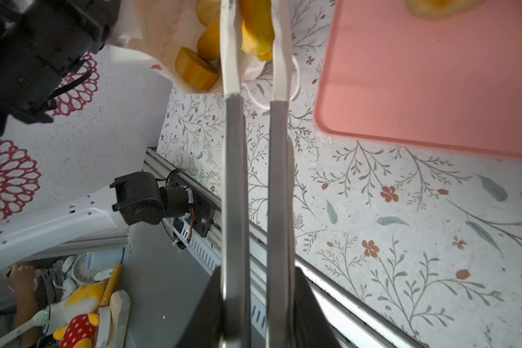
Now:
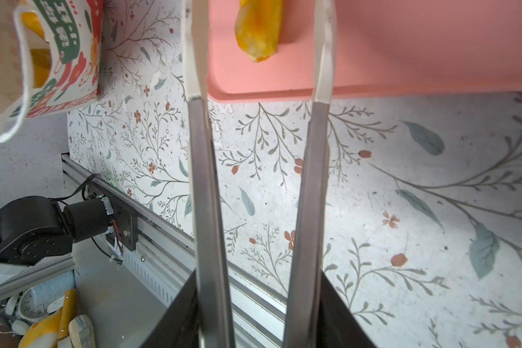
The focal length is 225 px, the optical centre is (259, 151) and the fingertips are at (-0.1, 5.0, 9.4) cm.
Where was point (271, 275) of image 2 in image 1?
[343, 275]
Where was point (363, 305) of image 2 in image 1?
[427, 308]
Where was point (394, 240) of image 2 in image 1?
[460, 258]
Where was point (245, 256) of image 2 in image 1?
[320, 256]
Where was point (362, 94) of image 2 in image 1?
[445, 150]
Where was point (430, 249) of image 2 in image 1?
[490, 269]
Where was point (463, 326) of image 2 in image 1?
[514, 332]
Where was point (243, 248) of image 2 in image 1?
[319, 249]
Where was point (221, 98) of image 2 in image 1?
[327, 132]
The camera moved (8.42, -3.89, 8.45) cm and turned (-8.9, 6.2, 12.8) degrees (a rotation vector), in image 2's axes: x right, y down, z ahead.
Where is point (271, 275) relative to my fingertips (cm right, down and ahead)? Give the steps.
In image 1: (343, 275)
Lens distortion: small
Corrected for the turn = (343, 275) rotated by (8.9, -6.2, -12.8) degrees = (331, 213)
Parallax in y = 213 - 275 = -62 px
Pixels from centre = 213 - 151 = 62 px
Depth = (focal length * move down - pixels from centre * move ahead) / parallax = (225 * (-3.89) - 62 * 8.45) / (-62) = (-875.25 - 523.9) / (-62) = -1399.15 / (-62) = 22.6 cm
Right of the camera: about 1.3 cm
Down from the camera: about 11.7 cm
Offset = (right, down, depth) - fingertips = (1.3, 11.7, 22.6) - (-0.1, 5.0, 9.4) = (1.4, 6.7, 13.2) cm
Between the fingers? no
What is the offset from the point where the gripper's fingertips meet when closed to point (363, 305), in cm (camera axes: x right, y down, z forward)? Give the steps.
In image 1: (427, 308)
Lens distortion: small
Corrected for the turn = (427, 308) rotated by (8.9, -6.2, -12.8) degrees = (404, 221)
Parallax in y = 221 - 305 = -84 px
Pixels from centre = 221 - 151 = 70 px
Depth = (focal length * move down - pixels from centre * move ahead) / parallax = (225 * (-3.89) - 70 * 8.45) / (-84) = (-875.25 - 591.5) / (-84) = -1466.75 / (-84) = 17.5 cm
Right of the camera: about 8.1 cm
Down from the camera: about 11.2 cm
Offset = (right, down, depth) - fingertips = (8.1, 11.2, 17.5) - (-0.1, 5.0, 9.4) = (8.2, 6.2, 8.1) cm
Between the fingers? no
